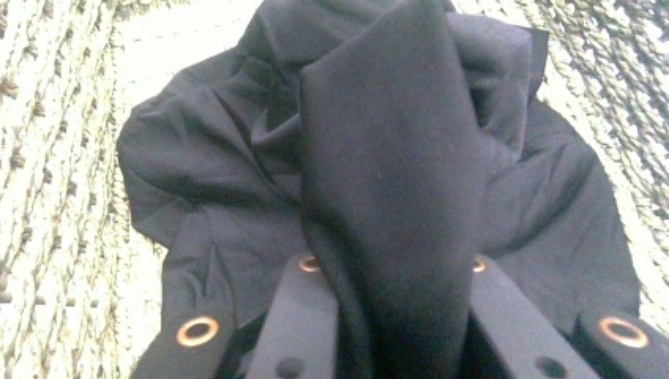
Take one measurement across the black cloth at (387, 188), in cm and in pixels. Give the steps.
Real size ≈ 23.4 cm
Endpoints: (127, 188), (609, 188)
Size in the image = 609 - 127 = 482 px
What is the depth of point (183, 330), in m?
0.061
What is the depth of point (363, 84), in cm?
6.5
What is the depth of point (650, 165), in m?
0.157
